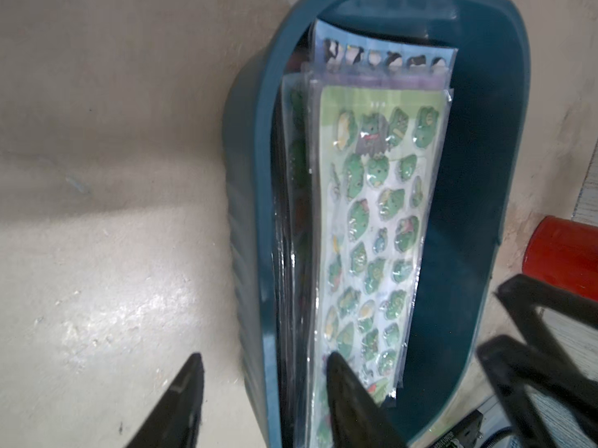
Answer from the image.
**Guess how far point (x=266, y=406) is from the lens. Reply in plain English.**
In camera coordinates, point (x=266, y=406) has a depth of 11.8 centimeters.

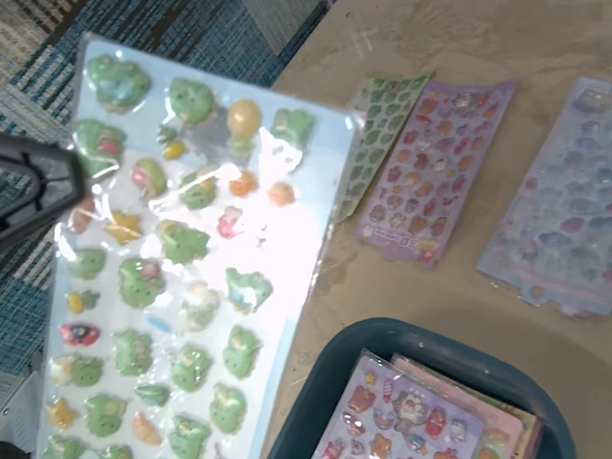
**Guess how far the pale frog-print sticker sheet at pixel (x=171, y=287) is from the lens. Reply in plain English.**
In camera coordinates, the pale frog-print sticker sheet at pixel (x=171, y=287) has a depth of 15.1 centimeters.

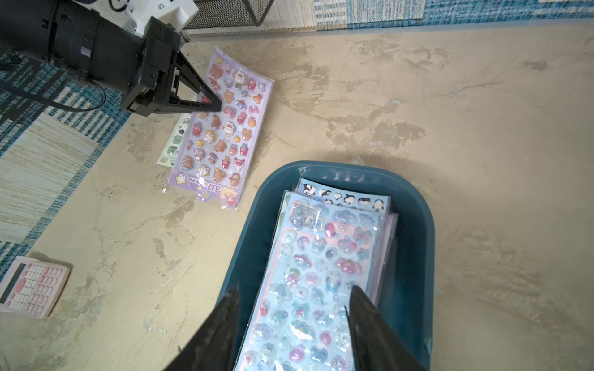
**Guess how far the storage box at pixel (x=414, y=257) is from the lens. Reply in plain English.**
In camera coordinates, the storage box at pixel (x=414, y=257) has a depth of 19.2 centimeters.

